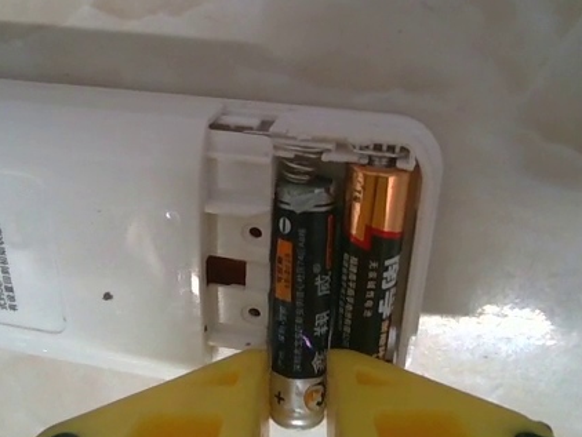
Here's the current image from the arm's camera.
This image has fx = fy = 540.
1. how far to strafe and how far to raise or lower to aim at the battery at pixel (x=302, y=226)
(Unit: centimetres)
right: 0.1, up: 2.8
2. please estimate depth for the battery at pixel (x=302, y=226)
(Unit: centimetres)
8.4
